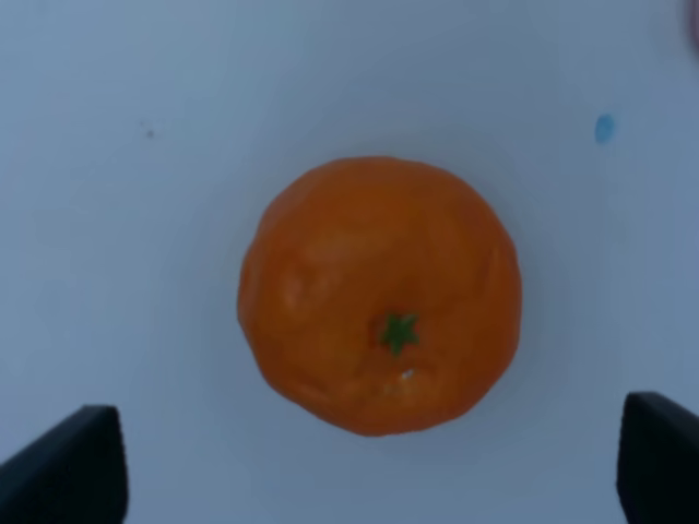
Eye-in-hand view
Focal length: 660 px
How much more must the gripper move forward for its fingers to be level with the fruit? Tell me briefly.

4.7 centimetres or so.

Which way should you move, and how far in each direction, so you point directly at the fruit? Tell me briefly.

That's 0.3 centimetres right and 0.7 centimetres up.

